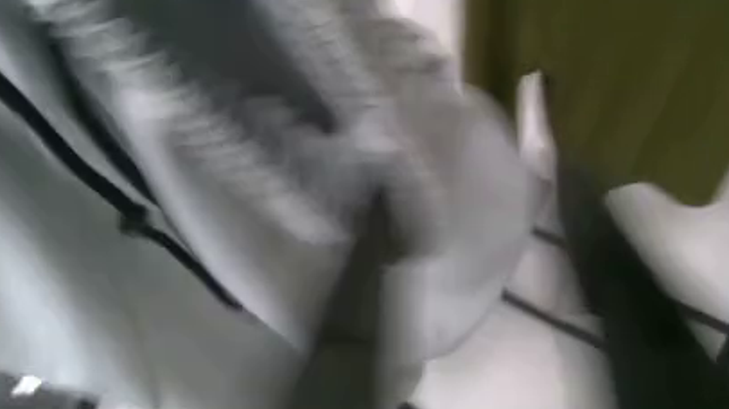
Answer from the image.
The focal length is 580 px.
### Depth to the spot at pixel (693, 92), please. (in inches)
In camera coordinates, the spot at pixel (693, 92) has a depth of 19.9 inches.

### The spot at pixel (654, 235): less than 70 inches from camera?
yes

### Depth reading at the spot at pixel (573, 92) in inches?
From where the picture was taken, the spot at pixel (573, 92) is about 19.1 inches away.

### What is the distance between the camera and the spot at pixel (588, 47) in inches?
The spot at pixel (588, 47) has a depth from the camera of 17.4 inches.

